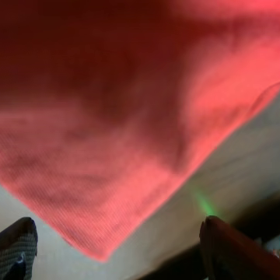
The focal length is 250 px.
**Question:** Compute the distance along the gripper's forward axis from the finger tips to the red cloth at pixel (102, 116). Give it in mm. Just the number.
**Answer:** 30

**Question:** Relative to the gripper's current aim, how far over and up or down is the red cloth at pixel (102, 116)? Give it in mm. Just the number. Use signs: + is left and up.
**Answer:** [6, 34]

